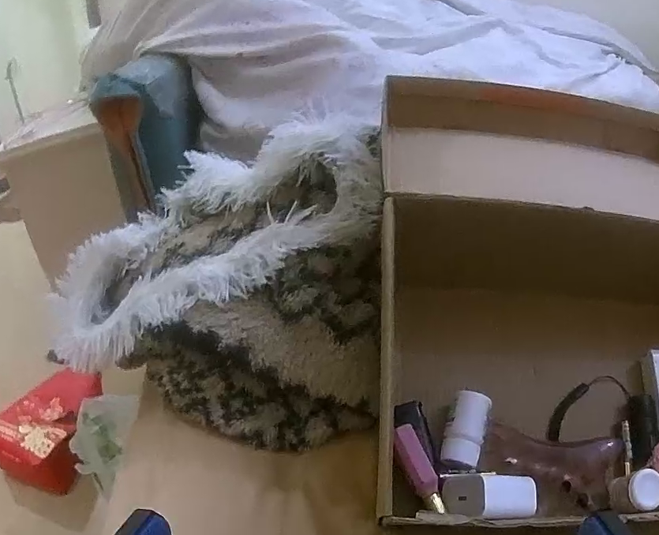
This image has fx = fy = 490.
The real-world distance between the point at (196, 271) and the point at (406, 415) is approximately 17.8 cm.
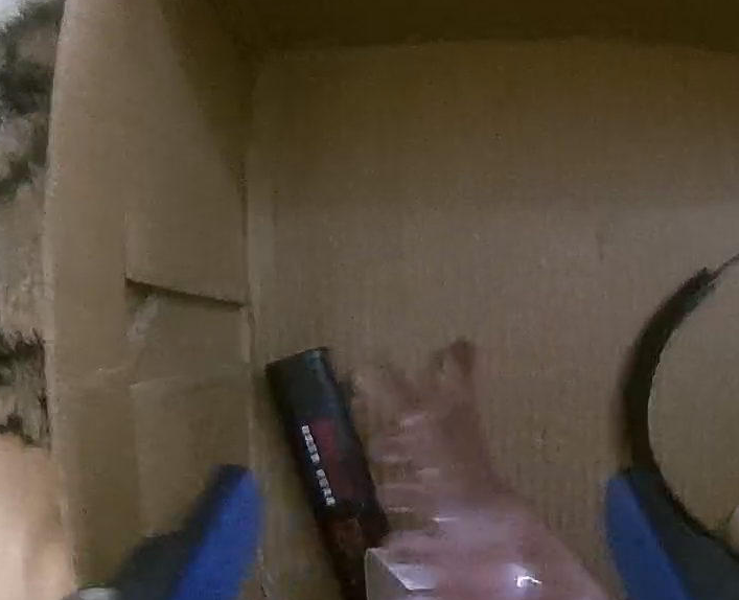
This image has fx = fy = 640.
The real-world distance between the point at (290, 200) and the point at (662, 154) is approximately 11.6 cm.
